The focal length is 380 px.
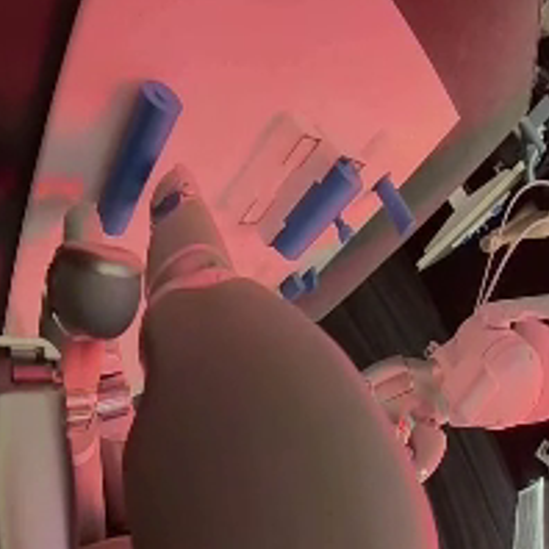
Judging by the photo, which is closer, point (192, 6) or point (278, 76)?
point (192, 6)

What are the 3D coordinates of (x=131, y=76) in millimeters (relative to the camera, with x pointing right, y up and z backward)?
(-42, 51, -105)

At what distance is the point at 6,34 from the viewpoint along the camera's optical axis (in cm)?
7.1

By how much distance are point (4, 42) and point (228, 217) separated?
0.15m

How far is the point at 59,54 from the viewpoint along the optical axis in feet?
0.28

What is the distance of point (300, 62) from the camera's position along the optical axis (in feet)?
0.51

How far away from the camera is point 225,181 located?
0.18 m

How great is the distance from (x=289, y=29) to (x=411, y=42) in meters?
0.10

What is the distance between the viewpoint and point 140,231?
16.5cm

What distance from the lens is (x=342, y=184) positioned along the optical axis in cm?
20.5

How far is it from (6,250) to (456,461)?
8.031ft

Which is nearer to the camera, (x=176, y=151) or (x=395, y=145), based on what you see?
(x=176, y=151)

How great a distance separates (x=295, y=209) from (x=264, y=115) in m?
0.06

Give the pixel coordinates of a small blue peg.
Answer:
[137, 151]

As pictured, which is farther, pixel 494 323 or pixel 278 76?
pixel 494 323

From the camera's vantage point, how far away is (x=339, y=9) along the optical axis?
14.5 cm

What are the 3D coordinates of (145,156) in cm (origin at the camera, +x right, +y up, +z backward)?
(-4.0, 3.1, -11.3)

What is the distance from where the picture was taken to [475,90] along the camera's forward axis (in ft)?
1.13
